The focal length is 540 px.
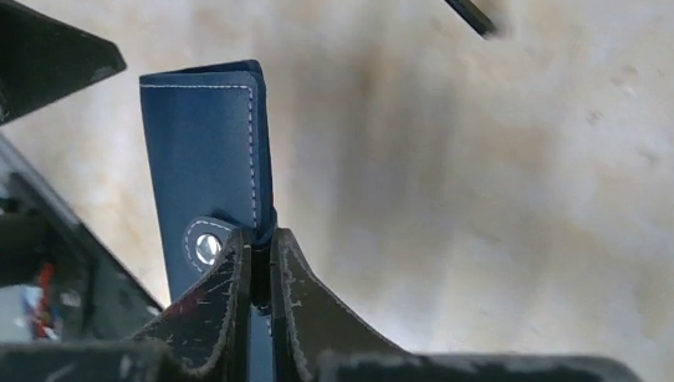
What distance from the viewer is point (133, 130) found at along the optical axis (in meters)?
0.337

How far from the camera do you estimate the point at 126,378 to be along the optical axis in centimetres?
3.2

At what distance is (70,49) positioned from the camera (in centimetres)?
21.8

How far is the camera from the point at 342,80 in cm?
21.8

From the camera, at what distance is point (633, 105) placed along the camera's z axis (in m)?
0.152

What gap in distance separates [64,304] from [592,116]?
40.5 cm

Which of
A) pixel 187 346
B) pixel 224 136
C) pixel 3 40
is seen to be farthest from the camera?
pixel 3 40

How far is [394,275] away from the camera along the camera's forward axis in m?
0.210

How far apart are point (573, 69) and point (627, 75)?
1.4 cm

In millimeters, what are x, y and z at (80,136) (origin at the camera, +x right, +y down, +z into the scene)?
(-199, -42, 396)

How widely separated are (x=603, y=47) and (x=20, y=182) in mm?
489

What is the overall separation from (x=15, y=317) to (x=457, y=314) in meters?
0.493

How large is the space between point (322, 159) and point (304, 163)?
0.011 m

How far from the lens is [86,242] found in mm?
395

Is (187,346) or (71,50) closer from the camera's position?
(187,346)

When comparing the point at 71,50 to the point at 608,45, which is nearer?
the point at 608,45

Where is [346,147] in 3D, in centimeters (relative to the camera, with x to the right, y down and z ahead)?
(0.3, -1.8, 22.0)

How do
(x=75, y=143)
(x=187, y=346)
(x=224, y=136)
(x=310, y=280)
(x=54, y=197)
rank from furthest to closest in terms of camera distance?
1. (x=54, y=197)
2. (x=75, y=143)
3. (x=224, y=136)
4. (x=310, y=280)
5. (x=187, y=346)

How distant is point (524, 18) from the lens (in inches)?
6.64

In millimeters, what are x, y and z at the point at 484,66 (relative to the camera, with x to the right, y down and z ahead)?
(47, -40, 178)

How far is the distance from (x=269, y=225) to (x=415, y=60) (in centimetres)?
8.9

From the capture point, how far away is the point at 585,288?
0.541 feet

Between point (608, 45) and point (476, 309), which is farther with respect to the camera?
point (476, 309)
